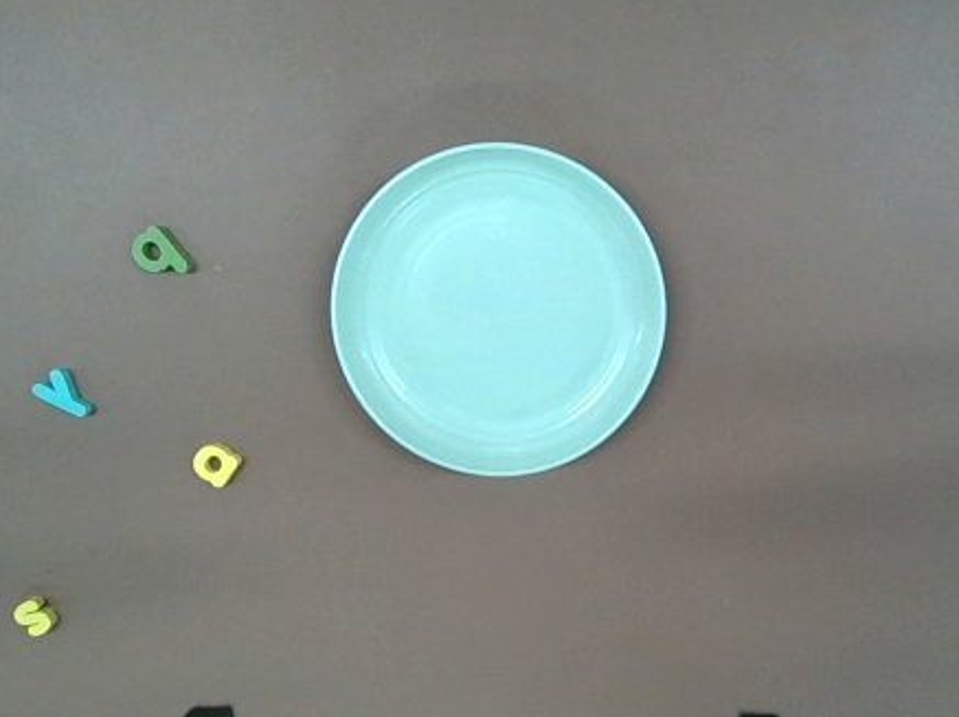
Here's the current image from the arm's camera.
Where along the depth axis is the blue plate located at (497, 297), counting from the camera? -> 52.0 centimeters.
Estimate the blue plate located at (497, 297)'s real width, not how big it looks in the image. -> 19.7 centimeters.
